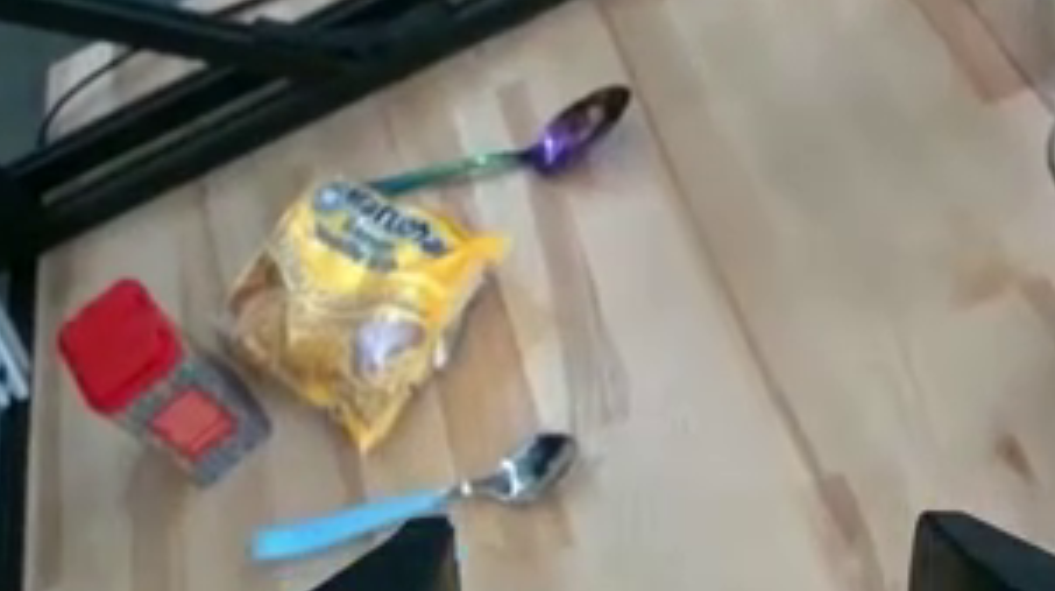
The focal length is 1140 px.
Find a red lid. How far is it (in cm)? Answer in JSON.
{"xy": [113, 340], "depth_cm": 50.2}
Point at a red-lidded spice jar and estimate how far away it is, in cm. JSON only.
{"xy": [162, 389], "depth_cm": 49.8}
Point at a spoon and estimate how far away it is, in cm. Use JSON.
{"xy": [532, 466], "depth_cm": 48.3}
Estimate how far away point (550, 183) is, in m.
0.580
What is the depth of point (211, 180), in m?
0.673
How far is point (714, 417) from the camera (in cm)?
47.8
